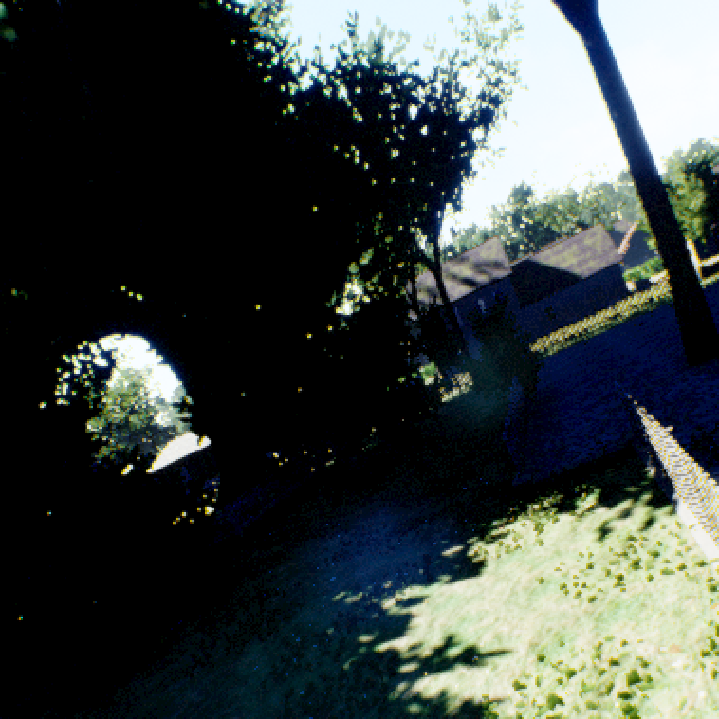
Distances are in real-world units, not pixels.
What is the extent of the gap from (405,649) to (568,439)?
8294mm

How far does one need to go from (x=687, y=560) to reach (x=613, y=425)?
24.7ft

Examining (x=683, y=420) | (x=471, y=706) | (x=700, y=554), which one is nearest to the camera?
(x=471, y=706)

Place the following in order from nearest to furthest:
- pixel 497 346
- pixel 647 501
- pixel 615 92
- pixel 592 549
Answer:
1. pixel 592 549
2. pixel 647 501
3. pixel 615 92
4. pixel 497 346

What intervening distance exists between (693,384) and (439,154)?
2221cm

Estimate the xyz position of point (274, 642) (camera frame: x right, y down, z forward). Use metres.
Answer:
(-1.49, 4.89, 10.08)

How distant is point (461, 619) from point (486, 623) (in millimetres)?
508

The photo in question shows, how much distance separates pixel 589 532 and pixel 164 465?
2513 inches

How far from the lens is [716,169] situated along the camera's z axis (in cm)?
5915

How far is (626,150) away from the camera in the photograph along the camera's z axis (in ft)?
52.1

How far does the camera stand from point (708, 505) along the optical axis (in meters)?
5.42

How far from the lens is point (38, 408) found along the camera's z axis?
47.0 ft

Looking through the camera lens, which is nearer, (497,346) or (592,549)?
(592,549)

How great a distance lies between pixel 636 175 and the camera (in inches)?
622

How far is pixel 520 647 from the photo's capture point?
6072 mm

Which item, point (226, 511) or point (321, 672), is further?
point (226, 511)

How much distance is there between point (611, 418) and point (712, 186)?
31.4 metres

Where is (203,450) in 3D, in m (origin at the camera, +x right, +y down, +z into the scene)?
(-16.38, 10.18, 66.68)

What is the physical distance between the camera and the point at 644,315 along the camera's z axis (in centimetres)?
3387

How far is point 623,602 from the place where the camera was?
5957mm

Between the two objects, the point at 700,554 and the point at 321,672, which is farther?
the point at 321,672

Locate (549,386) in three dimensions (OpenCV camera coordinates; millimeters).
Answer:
(7811, 1160, 24376)

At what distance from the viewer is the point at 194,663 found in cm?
1106
